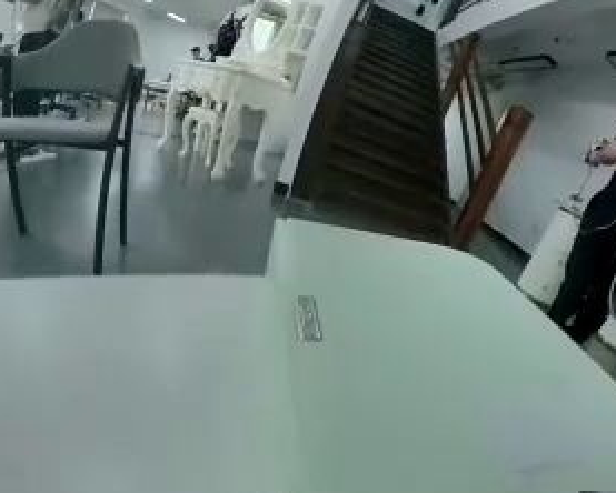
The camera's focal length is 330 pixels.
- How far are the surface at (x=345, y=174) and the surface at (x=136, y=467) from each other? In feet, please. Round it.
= 9
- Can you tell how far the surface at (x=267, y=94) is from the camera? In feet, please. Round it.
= 8
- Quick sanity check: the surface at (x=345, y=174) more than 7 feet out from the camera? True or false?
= true
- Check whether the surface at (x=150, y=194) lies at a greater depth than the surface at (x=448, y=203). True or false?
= false
